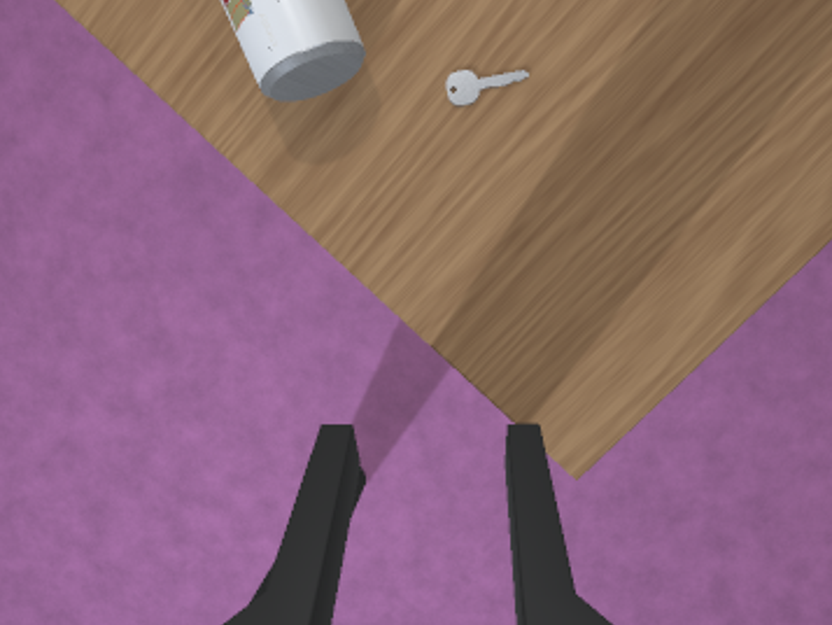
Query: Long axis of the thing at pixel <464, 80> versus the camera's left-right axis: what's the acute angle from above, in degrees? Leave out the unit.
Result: 11
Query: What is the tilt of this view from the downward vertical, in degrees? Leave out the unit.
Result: 10
